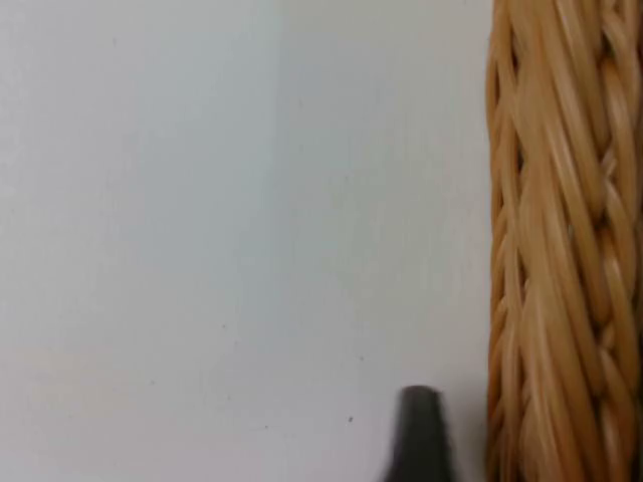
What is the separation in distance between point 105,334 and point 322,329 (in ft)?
0.165

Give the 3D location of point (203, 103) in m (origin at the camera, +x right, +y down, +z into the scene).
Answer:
(-0.029, -0.035, 0.147)

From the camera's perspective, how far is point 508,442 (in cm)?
11.9

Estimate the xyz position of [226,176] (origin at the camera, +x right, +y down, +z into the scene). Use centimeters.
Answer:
(-2.4, -1.8, 14.8)

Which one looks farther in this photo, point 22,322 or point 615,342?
point 22,322

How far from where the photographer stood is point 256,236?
0.149 m

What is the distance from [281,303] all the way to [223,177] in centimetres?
3.4

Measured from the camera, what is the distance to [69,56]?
0.455ft

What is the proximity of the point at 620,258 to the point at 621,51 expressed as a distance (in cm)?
3.3

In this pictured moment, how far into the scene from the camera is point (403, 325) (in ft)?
0.507

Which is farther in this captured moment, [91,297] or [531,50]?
[91,297]

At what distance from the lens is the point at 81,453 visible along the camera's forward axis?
13.7 cm

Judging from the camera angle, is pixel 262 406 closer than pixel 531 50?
No

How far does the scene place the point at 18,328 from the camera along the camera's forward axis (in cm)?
13.5

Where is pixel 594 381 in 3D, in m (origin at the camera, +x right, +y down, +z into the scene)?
(0.043, 0.021, 0.099)

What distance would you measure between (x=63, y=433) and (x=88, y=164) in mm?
60

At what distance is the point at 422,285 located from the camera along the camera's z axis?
15.6 cm

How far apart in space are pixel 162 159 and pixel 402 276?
2.55 inches

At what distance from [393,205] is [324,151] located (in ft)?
0.073

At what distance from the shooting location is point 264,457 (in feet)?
0.487

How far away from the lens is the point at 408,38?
160 mm
